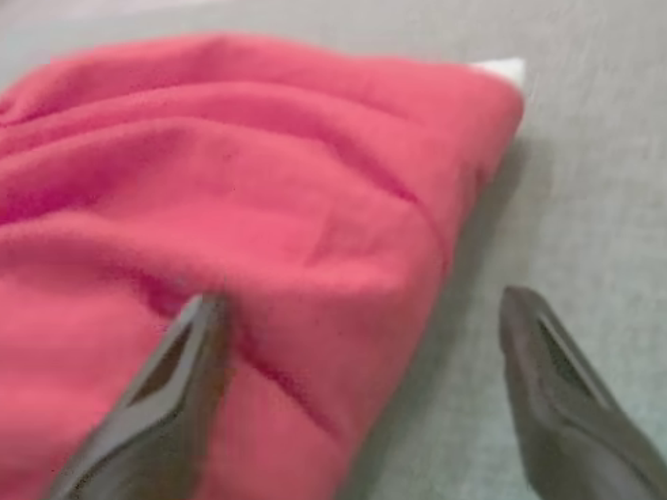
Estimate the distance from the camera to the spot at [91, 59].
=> 16.4 cm
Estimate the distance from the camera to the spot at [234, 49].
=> 15.6 cm
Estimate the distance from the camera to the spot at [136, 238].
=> 11.4 cm
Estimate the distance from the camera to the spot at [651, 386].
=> 11.2 cm
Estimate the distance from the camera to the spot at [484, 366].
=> 12.5 cm
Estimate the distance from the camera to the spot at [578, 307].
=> 12.7 cm
